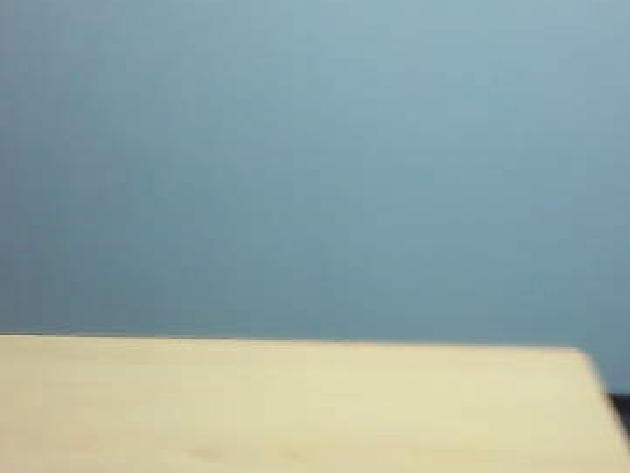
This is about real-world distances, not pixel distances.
Q: what is distance between pixel (46, 435) and pixel (67, 138)
A: Around 1.25 m
Q: distance from camera to pixel (51, 135)?
A: Around 1.82 m
Q: How far is pixel (46, 435) from me, looking through this camera?
A: Around 0.67 m
Q: In the actual world, pixel (225, 135) is how far from pixel (506, 309)?
A: Around 0.81 m
Q: Camera distance of pixel (506, 309)?
A: Around 1.95 m
Q: Taking depth into account, what's the distance between pixel (88, 72) and pixel (51, 135)?
A: Around 0.17 m
